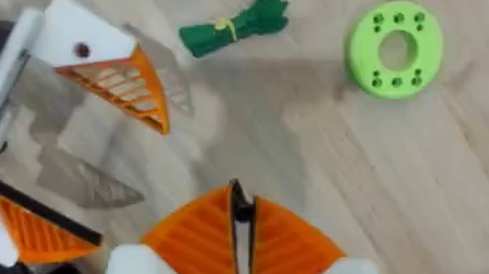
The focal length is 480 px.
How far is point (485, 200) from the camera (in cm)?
50.7
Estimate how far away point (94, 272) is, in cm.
51.0
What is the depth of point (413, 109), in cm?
48.2
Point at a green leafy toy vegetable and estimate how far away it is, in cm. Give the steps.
Location: (235, 24)
Edge pixels: (182, 42), (286, 8)
Size in the image = sqrt((286 - 182)^2 + (42 - 8)^2) = 109 px
True size: about 9.7 cm
Distance = focal length * true size / size in the image = 480 * 9.7 / 109 = 42.7 cm
